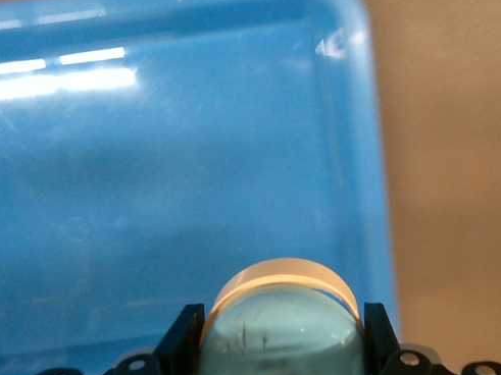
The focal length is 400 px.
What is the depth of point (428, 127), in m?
0.250
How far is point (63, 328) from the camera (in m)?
0.266
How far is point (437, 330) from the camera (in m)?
0.281
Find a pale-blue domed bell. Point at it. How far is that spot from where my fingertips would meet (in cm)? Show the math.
Where the fingertips would meet: at (283, 319), depth ≈ 16.4 cm
Pale-blue domed bell: at (284, 336), depth ≈ 12.5 cm
Forward = object depth - fingertip depth = 12.5 - 16.4 = -3.9 cm
Right of the fingertips ≈ 0.3 cm
Down from the fingertips ≈ -0.8 cm
Distance = √(forward² + right² + down²) = √((-3.9)² + 0.3² + (-0.8)²) = 4.0 cm
